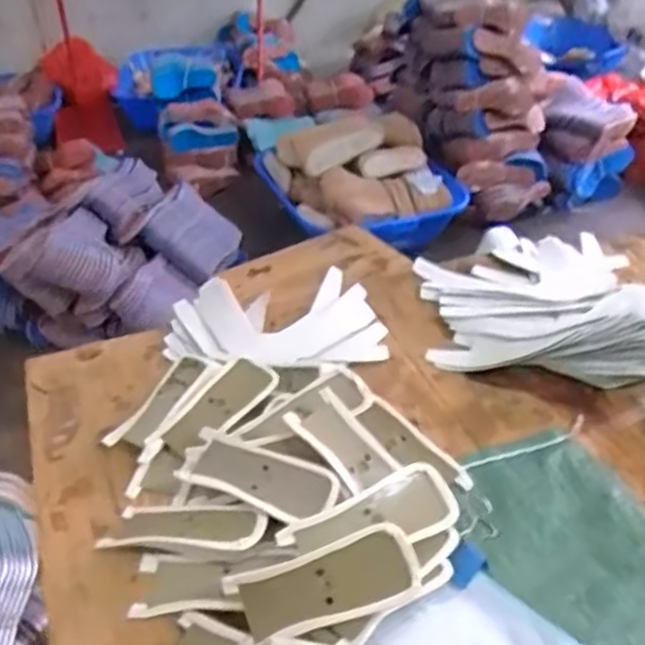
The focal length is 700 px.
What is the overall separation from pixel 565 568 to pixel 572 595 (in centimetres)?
2.0

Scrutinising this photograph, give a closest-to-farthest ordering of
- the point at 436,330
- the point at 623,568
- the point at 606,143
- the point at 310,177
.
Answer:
the point at 623,568 < the point at 436,330 < the point at 310,177 < the point at 606,143

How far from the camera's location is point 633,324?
642mm

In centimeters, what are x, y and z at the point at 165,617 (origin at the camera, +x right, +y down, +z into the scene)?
(-10.4, 19.6, 45.9)

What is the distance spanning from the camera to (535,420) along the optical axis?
24.57 inches

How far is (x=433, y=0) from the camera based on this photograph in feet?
7.939

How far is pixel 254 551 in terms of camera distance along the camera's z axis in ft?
1.579

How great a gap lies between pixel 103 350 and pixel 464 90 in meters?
1.819

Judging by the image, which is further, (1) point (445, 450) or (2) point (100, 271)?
(2) point (100, 271)

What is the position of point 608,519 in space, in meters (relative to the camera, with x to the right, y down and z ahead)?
(0.209, 0.145, 0.529)

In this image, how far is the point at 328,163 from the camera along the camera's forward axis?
211.5 centimetres

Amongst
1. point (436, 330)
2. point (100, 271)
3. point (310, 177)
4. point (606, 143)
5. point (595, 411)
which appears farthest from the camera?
point (606, 143)

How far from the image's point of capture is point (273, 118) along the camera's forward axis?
2.807m

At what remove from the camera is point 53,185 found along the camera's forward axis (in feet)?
7.898

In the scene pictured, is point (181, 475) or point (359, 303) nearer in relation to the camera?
point (181, 475)

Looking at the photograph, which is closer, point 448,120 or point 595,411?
point 595,411

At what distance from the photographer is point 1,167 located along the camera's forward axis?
201.8cm

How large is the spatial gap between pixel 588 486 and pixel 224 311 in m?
0.366

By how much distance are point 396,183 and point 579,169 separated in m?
0.647

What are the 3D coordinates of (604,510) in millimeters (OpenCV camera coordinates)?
(209, 140, 536)

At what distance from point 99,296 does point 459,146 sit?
4.224 ft

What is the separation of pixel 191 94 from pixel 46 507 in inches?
91.71

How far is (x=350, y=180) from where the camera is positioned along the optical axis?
2108 mm
